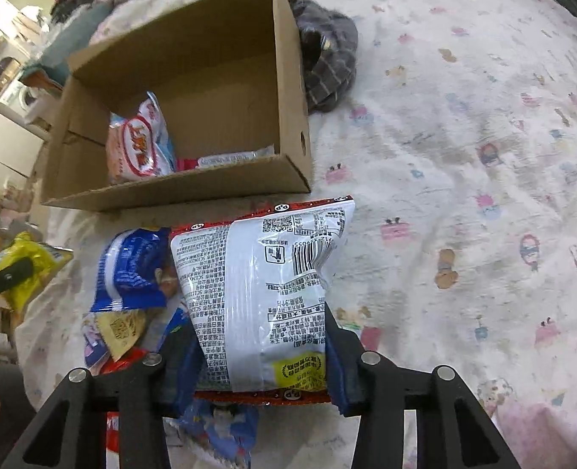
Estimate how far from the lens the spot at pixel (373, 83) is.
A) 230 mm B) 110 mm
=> A
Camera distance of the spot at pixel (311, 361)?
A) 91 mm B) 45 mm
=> A
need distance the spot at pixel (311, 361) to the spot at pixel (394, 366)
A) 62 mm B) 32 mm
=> B
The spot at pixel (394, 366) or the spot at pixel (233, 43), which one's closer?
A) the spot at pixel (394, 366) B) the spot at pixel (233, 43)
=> A
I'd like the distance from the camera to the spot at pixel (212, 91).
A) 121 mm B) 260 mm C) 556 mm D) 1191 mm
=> B
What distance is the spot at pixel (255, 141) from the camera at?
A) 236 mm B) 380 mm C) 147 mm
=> A
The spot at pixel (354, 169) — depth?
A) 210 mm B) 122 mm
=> A
